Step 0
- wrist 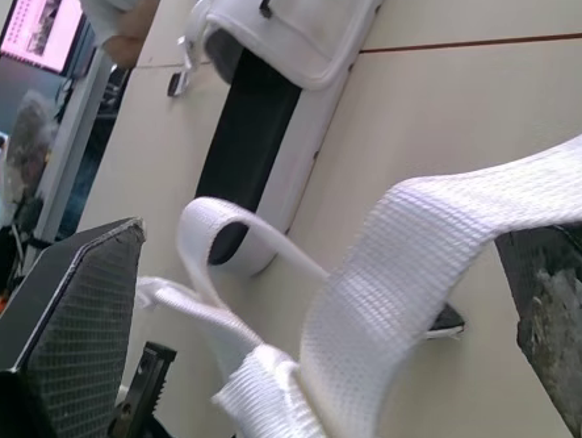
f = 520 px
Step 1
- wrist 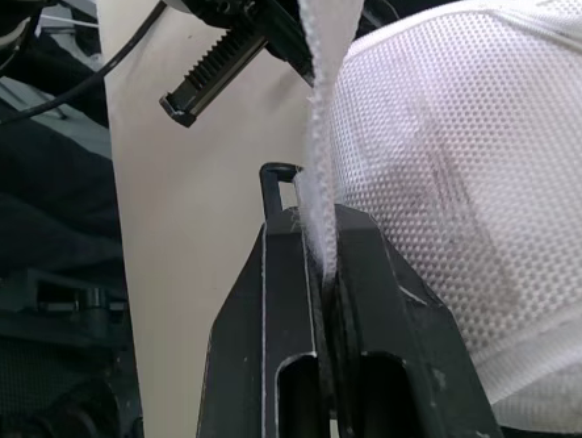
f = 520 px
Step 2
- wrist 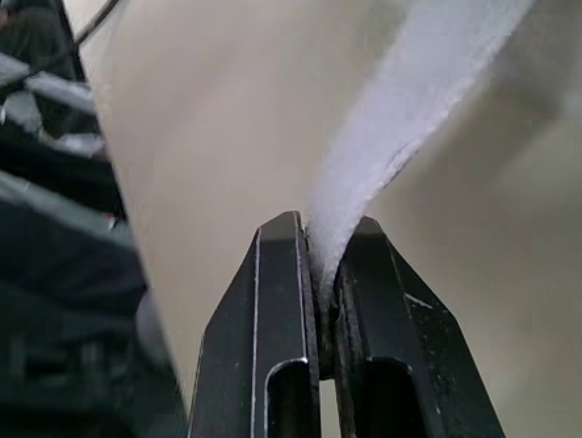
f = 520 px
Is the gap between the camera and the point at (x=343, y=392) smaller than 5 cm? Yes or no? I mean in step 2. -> no
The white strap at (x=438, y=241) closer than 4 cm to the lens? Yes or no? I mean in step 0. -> no
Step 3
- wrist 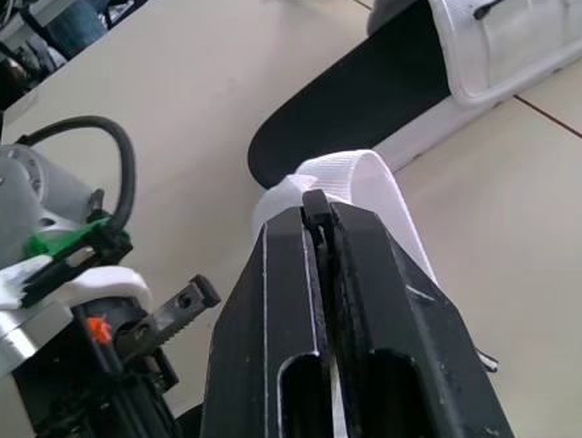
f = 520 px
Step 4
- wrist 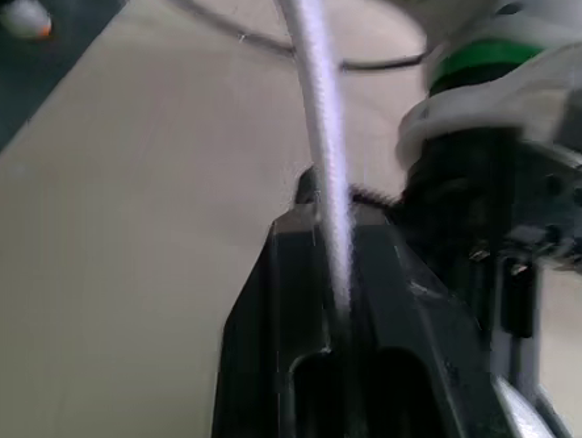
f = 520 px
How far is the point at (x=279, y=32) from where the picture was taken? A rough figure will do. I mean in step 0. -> around 26 cm
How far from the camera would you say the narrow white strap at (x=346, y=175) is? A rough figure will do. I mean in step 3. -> around 14 cm
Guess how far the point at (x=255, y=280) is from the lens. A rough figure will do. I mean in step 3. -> around 7 cm
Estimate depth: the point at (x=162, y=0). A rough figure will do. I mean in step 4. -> around 24 cm
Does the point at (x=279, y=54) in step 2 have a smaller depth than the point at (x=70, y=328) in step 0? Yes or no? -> no
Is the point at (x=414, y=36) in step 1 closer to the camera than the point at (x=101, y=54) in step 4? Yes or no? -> yes
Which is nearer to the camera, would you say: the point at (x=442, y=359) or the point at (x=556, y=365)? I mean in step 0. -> the point at (x=556, y=365)
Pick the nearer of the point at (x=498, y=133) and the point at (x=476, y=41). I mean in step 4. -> the point at (x=498, y=133)
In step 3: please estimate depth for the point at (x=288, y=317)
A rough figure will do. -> around 7 cm
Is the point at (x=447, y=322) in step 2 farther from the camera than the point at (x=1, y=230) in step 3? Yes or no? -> no
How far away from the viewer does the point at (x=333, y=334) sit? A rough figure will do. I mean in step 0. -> around 9 cm
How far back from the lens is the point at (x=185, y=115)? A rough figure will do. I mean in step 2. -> around 20 cm
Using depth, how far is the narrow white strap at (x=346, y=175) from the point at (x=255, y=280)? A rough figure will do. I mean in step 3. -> around 7 cm
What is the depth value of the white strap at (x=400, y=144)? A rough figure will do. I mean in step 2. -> around 8 cm
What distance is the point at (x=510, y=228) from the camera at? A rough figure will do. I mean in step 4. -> around 12 cm
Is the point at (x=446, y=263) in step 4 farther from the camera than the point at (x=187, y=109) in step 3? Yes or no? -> no
